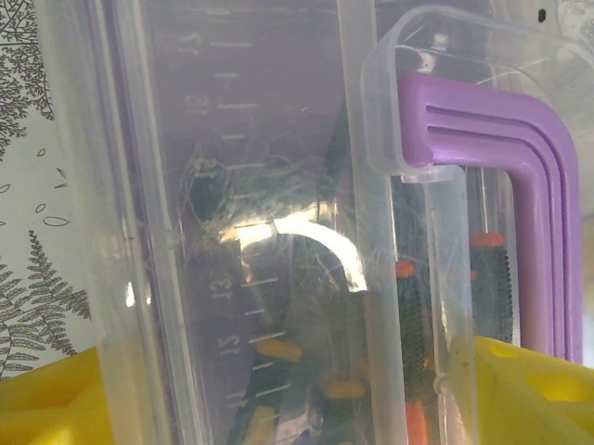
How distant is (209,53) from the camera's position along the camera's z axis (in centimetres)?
12.3

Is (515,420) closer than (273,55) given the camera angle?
Yes

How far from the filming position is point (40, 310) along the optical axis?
0.528 feet

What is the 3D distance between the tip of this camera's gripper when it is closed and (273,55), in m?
0.102

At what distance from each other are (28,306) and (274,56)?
151 millimetres

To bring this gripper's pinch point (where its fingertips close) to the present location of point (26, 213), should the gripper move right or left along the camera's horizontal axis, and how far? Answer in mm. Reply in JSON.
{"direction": "left", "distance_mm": 122}

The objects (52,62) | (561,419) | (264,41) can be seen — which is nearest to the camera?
(561,419)

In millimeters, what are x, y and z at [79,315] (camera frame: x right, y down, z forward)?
(-103, 43, 166)

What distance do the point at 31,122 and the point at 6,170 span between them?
0.023 m

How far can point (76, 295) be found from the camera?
166 mm

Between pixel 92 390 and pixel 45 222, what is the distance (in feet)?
0.403

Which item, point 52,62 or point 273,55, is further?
point 52,62

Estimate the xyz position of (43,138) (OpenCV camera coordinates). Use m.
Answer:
(-0.113, -0.037, 0.157)

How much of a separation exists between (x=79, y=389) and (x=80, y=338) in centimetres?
11.6

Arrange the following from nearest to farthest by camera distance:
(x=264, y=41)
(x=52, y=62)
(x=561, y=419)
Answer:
(x=561, y=419) < (x=264, y=41) < (x=52, y=62)

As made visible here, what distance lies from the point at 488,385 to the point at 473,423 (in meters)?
0.014

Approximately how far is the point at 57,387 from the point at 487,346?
93 mm

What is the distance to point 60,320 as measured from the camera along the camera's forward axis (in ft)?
0.538

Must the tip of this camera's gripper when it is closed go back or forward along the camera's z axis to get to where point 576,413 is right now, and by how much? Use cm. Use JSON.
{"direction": "back", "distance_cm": 3.6}

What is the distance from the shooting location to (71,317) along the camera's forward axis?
165 mm

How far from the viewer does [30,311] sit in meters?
0.160

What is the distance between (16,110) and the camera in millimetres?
154

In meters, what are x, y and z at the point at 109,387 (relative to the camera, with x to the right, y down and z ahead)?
(-0.037, 0.032, 0.070)

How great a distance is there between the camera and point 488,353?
7.8 cm

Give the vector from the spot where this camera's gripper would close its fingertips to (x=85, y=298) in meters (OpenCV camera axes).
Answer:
(-0.102, 0.001, 0.073)

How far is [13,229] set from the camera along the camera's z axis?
0.156m
